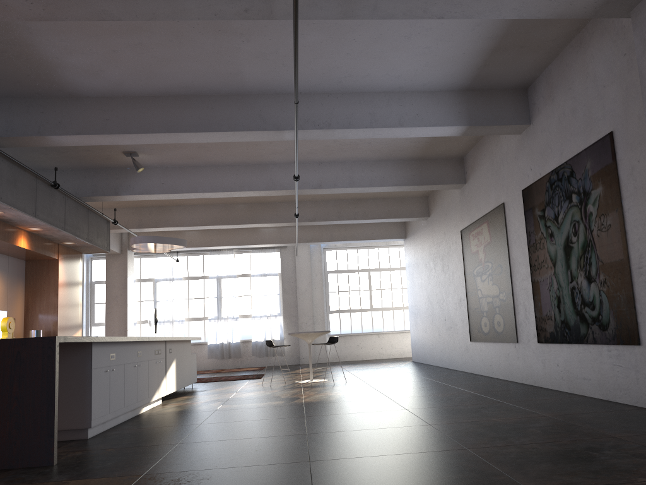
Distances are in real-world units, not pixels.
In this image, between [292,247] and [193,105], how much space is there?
11461 mm

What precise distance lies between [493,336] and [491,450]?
5.60 metres

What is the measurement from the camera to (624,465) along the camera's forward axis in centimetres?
323

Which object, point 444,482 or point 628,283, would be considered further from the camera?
point 628,283

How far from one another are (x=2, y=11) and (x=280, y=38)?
2.54m

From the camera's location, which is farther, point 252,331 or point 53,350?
point 252,331

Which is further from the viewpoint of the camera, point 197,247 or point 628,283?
point 197,247

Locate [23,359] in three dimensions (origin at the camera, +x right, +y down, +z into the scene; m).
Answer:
(-2.48, 0.80, 4.28)

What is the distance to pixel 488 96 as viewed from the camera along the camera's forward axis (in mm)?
7459

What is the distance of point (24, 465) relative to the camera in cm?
417

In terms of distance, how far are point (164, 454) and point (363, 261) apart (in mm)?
14697

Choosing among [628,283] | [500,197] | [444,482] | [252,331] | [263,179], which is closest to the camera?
[444,482]

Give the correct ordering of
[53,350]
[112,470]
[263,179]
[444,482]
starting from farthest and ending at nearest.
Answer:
1. [263,179]
2. [53,350]
3. [112,470]
4. [444,482]

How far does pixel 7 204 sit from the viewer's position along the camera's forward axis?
7.11 m

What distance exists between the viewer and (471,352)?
1044 centimetres

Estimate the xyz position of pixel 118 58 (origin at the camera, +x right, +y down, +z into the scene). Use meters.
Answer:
(-2.49, -2.14, 6.11)

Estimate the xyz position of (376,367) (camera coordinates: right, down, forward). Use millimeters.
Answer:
(745, 2783, 13757)

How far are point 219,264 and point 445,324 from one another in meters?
8.77

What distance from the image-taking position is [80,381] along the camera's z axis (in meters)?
5.35

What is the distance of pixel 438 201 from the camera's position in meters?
12.3

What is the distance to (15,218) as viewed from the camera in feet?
25.5

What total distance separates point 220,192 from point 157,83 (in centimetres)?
331

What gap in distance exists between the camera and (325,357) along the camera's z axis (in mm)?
17996
